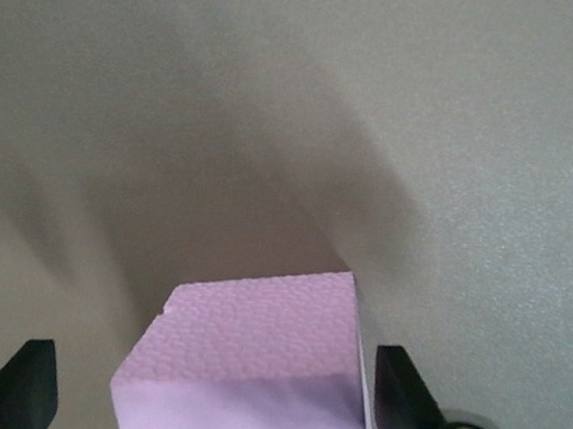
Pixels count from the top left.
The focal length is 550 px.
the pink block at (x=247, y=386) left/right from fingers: Right: 1.0 cm.
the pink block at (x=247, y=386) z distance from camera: 12.5 cm.
